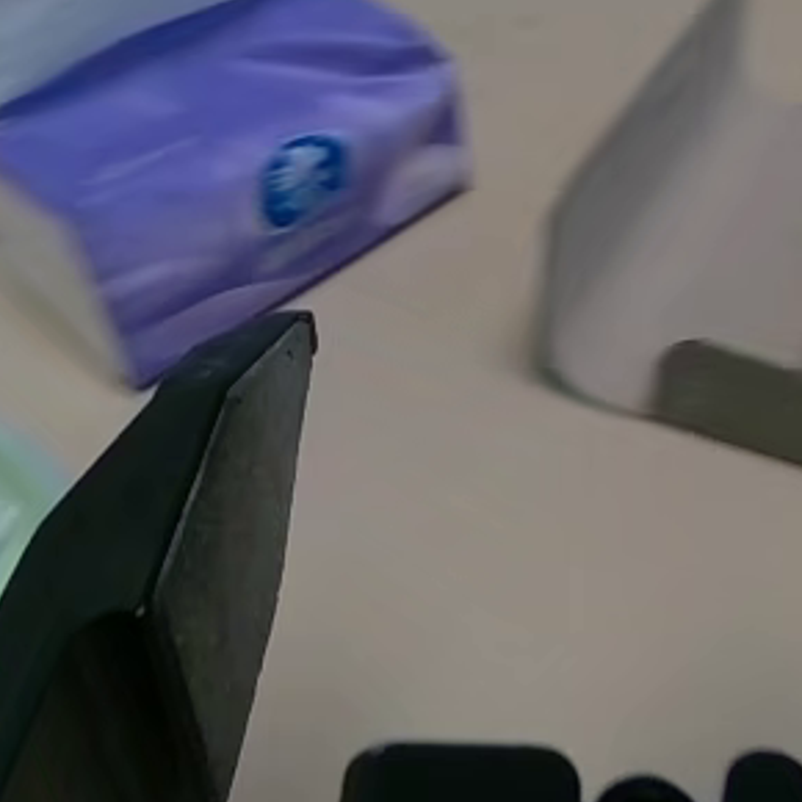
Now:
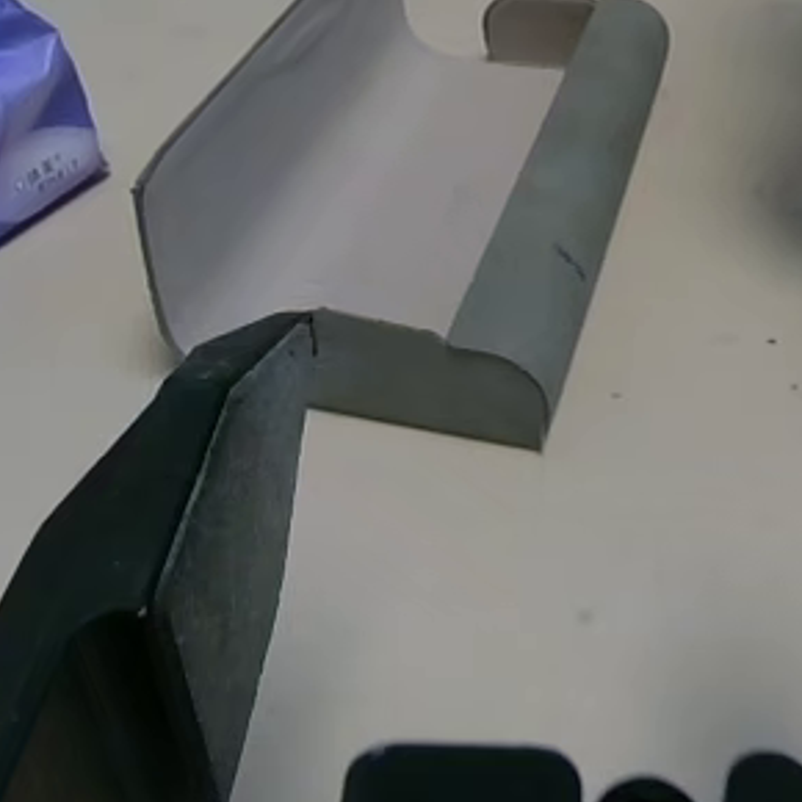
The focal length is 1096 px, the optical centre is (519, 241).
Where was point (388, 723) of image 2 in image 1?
[752, 722]
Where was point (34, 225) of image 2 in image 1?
[407, 228]
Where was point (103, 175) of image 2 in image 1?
[465, 189]
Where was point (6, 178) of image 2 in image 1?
[392, 186]
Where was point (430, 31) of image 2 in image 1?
[760, 74]
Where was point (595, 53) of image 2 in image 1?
out of view
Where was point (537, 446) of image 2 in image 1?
out of view
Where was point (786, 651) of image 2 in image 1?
out of view
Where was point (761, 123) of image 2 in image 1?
out of view
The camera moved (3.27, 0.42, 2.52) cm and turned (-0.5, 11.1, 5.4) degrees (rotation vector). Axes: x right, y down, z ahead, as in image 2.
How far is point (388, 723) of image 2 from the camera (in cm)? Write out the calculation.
Match in image 1: (752, 722)
Lens distortion: small
Without the rotation = (752, 722) rotated by (0.5, -11.1, -5.4) degrees = (578, 685)
Shift in x = 578 − 388 = 190 px
Pixels from centre = 578 − 519 = 59 px
Depth = (focal length × move right − pixels from centre × move ahead) / shift = (1096 × 3.27 − 59 × 2.52) / 190 = (3583.92 − 148.68) / 190 = 3435.24 / 190 = 18.1 cm
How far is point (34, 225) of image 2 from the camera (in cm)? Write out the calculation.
Match in image 1: (407, 228)
Lens distortion: small
Without the rotation = (407, 228) rotated by (0.5, -11.1, -5.4) degrees = (184, 239)
Shift in x = 184 − 34 = 150 px
Pixels from centre = 184 − 519 = -335 px
Depth = (focal length × move right − pixels from centre × move ahead) / shift = (1096 × 3.27 − (-335) × 2.52) / 150 = (3583.92 − (-844.2)) / 150 = 4428.12 / 150 = 29.5 cm
